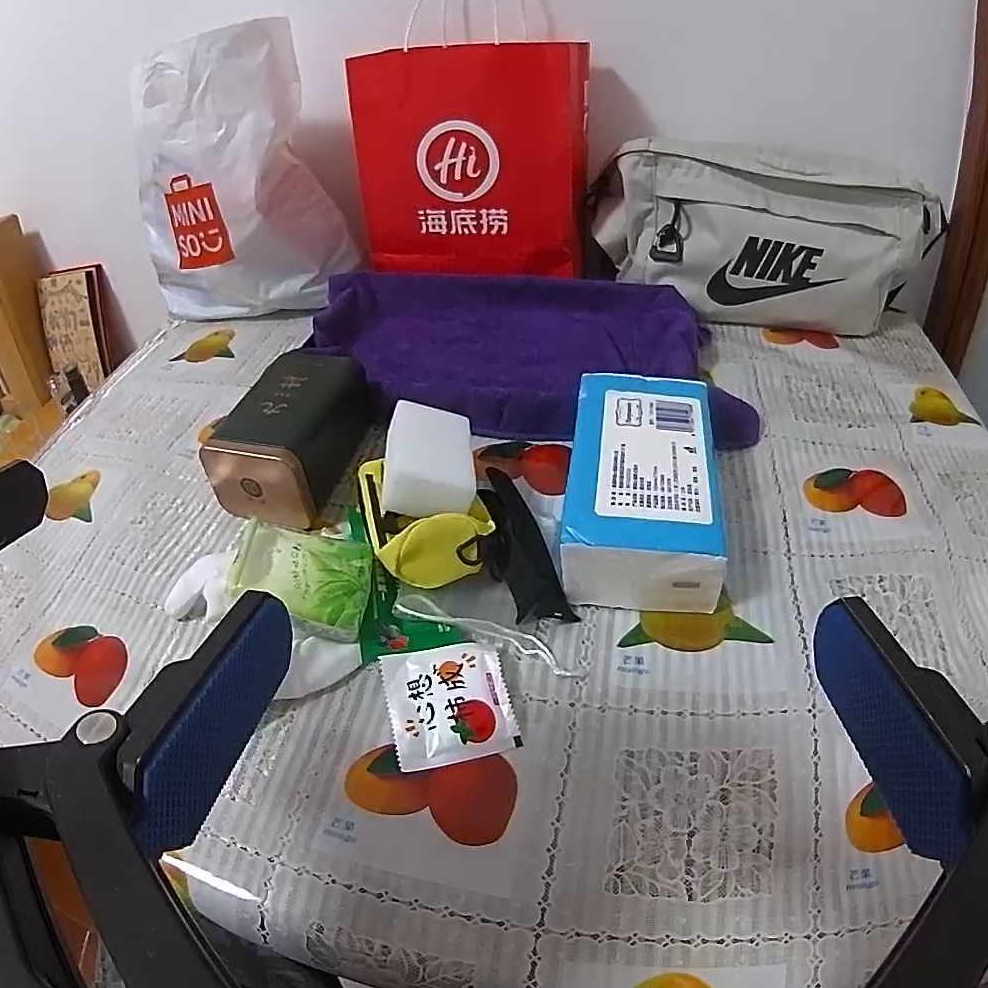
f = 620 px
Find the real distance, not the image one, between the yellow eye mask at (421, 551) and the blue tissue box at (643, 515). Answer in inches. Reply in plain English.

As the crow flies, the yellow eye mask at (421, 551) to the blue tissue box at (643, 515) is 4.8 inches.

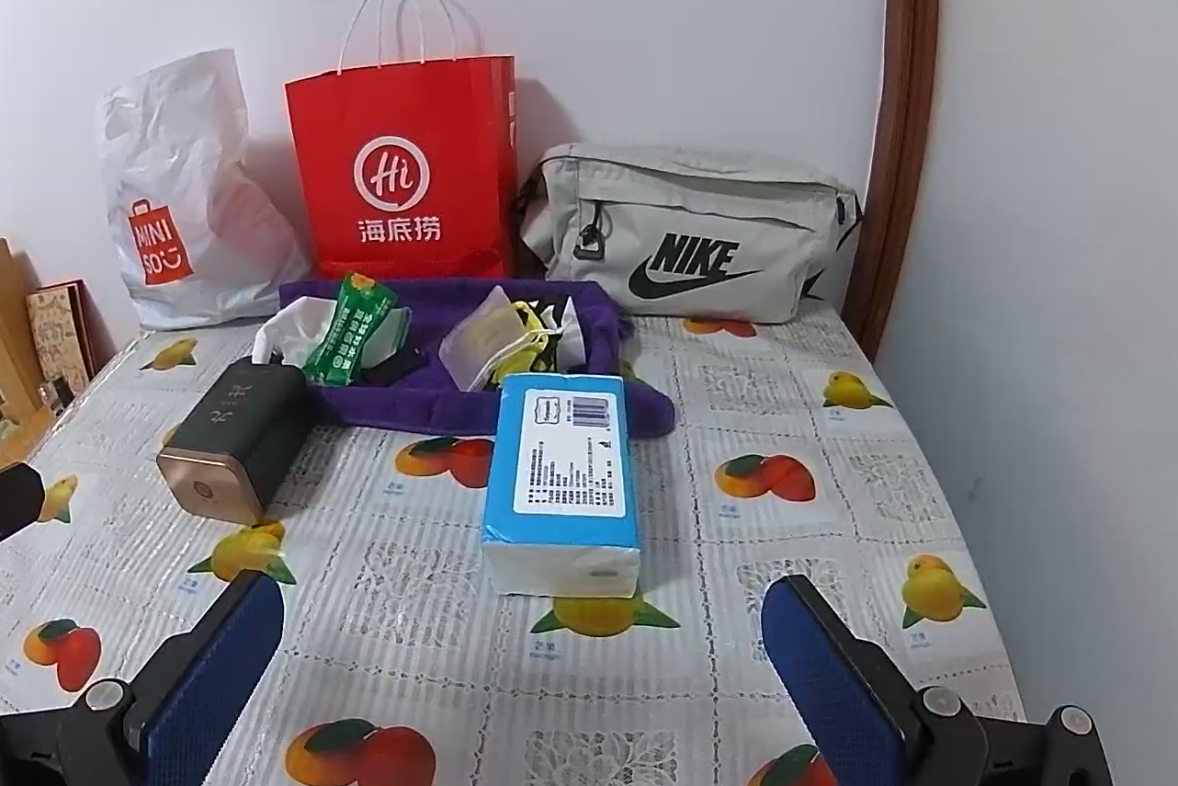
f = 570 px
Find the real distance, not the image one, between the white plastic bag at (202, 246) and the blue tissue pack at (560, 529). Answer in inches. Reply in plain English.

As the crow flies, the white plastic bag at (202, 246) to the blue tissue pack at (560, 529) is 19.5 inches.

